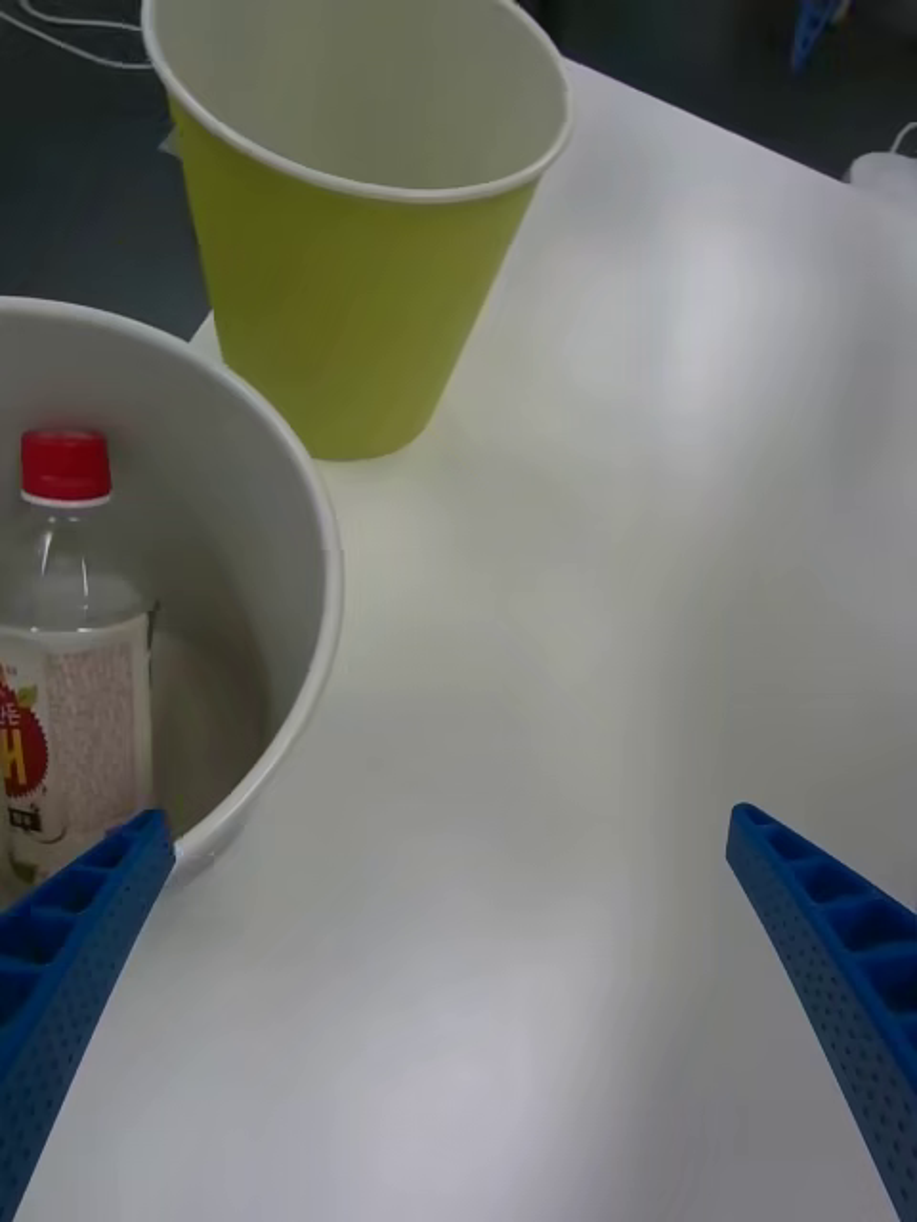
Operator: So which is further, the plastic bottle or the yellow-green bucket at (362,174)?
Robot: The yellow-green bucket
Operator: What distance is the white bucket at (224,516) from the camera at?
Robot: Around 32.0 cm
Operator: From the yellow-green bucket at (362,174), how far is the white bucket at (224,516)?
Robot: Around 30.5 cm
